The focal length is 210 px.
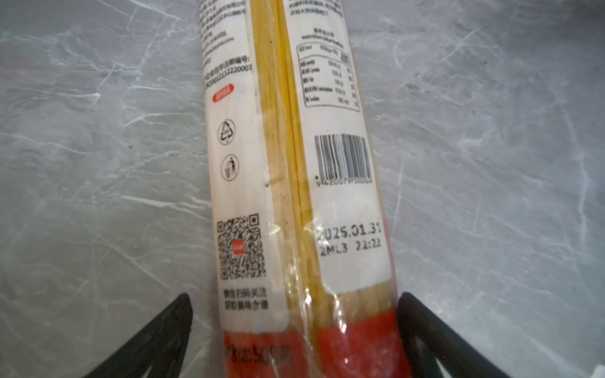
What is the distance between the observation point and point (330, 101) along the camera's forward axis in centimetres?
8.9

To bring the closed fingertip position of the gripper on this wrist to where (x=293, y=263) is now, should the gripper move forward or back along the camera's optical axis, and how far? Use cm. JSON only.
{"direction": "back", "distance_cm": 2.0}

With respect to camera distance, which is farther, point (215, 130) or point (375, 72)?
point (375, 72)

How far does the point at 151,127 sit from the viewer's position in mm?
129

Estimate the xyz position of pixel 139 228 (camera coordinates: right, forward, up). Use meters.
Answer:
(-0.087, 0.119, -0.023)

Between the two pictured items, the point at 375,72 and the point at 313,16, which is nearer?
the point at 313,16

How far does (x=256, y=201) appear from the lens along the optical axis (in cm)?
8.0

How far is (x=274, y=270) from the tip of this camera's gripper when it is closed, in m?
0.031

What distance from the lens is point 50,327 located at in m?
0.111

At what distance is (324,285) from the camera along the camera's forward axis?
7.3 cm

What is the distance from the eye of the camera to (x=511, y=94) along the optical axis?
0.123 m

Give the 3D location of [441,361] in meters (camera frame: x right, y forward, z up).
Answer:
(0.048, 0.069, -0.054)

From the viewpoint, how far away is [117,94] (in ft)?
0.440

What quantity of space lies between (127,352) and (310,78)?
109 mm

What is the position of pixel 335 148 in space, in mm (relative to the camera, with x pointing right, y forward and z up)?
(16, 84, 14)

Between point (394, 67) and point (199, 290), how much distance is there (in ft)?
0.535

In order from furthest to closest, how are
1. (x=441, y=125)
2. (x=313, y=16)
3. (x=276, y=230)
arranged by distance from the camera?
1. (x=441, y=125)
2. (x=313, y=16)
3. (x=276, y=230)

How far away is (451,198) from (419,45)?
3.51 inches

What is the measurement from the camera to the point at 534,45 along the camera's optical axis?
12.7 cm

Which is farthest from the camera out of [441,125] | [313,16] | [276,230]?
[441,125]

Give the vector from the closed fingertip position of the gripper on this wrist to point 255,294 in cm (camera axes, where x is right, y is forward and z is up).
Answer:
(-1.3, -1.9, 1.5)

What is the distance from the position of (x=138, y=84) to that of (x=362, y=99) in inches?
5.52

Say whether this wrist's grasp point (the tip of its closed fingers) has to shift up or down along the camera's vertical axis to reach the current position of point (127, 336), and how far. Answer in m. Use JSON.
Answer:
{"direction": "down", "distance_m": 0.022}

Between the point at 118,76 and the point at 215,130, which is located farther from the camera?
the point at 118,76

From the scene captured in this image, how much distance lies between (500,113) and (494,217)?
56 mm

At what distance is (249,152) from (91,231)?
0.357ft

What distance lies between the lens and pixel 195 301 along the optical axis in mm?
111
